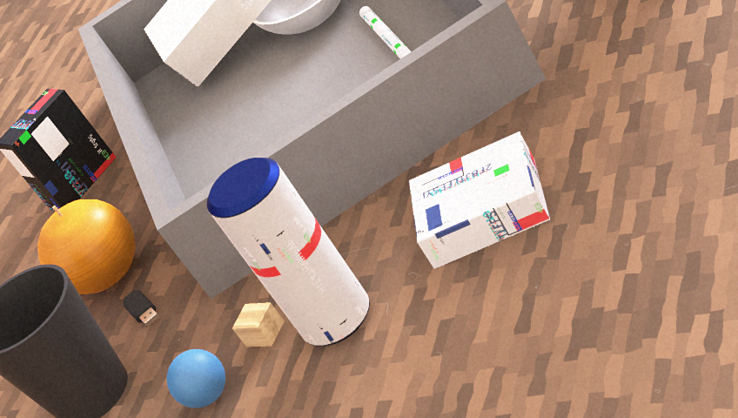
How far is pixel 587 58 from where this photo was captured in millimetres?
1068

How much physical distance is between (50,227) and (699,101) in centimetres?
50.4

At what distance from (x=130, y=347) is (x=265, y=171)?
0.24 m

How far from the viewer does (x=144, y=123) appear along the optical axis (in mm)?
1258

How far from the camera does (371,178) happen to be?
106.7 centimetres

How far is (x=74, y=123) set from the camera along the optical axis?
126.8 cm

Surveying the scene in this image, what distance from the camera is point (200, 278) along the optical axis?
1061 millimetres

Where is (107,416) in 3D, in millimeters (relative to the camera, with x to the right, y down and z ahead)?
(-187, 149, 1028)

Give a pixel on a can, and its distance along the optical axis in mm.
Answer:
(288, 251), 913 mm

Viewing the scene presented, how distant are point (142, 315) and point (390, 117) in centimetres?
24.2

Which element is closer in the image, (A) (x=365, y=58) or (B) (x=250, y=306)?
(B) (x=250, y=306)

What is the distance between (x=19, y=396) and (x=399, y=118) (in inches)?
14.23

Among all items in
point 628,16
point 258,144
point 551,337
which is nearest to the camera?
point 551,337

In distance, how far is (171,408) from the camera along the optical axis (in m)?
1.00

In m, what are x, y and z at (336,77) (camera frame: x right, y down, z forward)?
(-0.028, -0.111, 1.215)

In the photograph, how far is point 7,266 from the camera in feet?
4.12

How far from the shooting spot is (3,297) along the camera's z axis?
1.04 meters

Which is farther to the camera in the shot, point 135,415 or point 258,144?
point 258,144

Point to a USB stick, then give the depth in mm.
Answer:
(140, 307), 1095 mm
